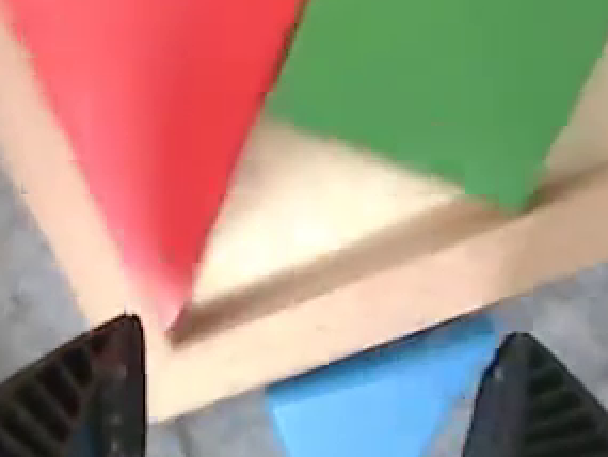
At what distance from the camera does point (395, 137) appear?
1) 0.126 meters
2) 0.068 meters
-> 1) 0.126 meters
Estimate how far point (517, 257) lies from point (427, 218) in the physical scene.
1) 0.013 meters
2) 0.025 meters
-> 1) 0.013 meters
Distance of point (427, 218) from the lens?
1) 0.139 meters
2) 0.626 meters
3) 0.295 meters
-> 1) 0.139 meters
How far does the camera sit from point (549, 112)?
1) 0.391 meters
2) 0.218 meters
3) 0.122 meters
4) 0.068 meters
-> 3) 0.122 meters
